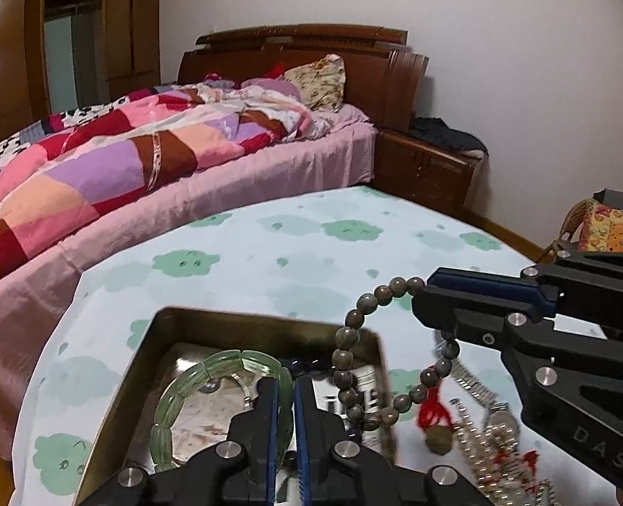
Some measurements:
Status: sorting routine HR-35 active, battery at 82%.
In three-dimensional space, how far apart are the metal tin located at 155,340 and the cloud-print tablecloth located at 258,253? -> 0.152 meters
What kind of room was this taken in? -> A bedroom
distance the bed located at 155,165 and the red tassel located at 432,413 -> 0.846 meters
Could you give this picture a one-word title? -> Bracelets
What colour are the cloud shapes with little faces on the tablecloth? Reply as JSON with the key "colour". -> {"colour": "green"}
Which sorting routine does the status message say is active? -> The active sorting routine is HR-35.
